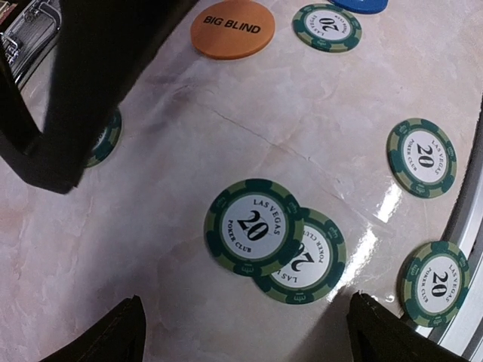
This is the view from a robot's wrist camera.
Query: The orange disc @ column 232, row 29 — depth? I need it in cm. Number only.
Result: 13.3
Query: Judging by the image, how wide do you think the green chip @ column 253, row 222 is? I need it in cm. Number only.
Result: 4.1
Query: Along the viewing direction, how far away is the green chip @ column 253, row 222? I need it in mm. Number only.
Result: 109
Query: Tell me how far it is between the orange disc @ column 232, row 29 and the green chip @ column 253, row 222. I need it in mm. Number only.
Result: 105
